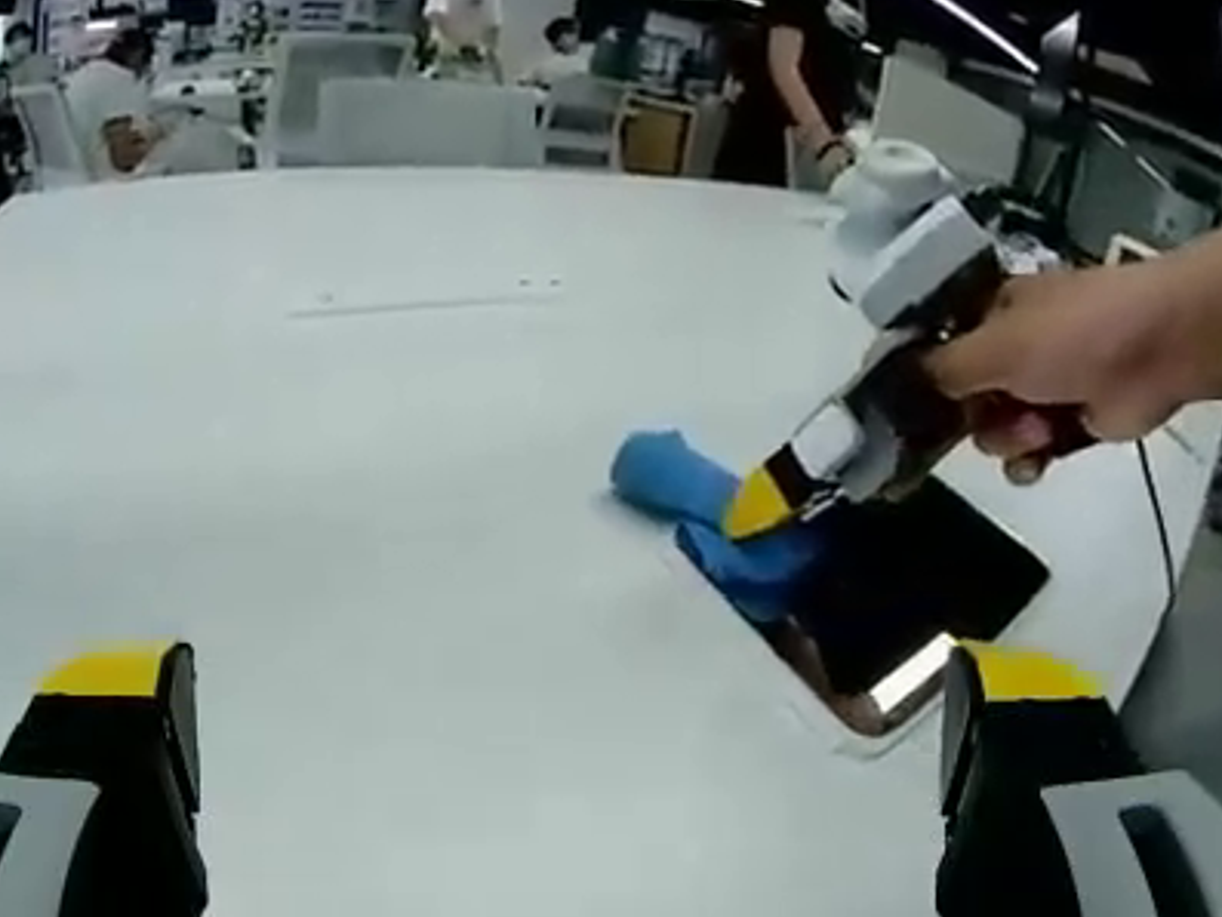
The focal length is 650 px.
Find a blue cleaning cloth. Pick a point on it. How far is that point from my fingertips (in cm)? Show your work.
Where the fingertips would meet: pixel (549, 651), depth ≈ 12.4 cm
Blue cleaning cloth: pixel (675, 484), depth ≈ 34.7 cm
Forward = object depth − fingertip depth = 34.7 − 12.4 = 22.3 cm
Right of the fingertips ≈ 6.4 cm
Down from the fingertips ≈ -0.5 cm
Total distance = √(forward² + right² + down²) = √(22.3² + 6.4² + (-0.5)²) = 23.2 cm
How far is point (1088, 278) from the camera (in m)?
0.190
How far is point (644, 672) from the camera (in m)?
0.274
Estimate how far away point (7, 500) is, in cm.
29.1
